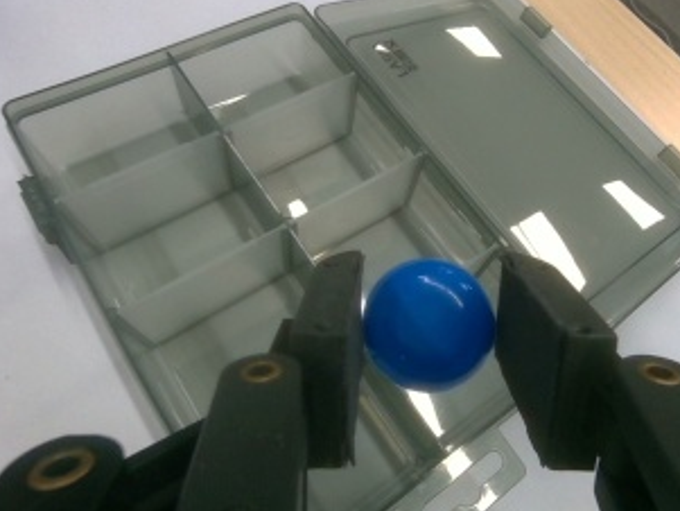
Question: Along the viewing direction, how far away is the glossy blue ball at [428, 324] in millimeters?
Answer: 90 mm

Question: How far into the scene is the box at [190, 191], counting from the camera in millimeters?
Answer: 214 mm

Question: Hey, which is nearer the camera, point [513, 197] or point [181, 14]?
Answer: point [513, 197]

Question: Can you tell how far point [394, 66] is from the camera in millimeters?
Answer: 256 mm

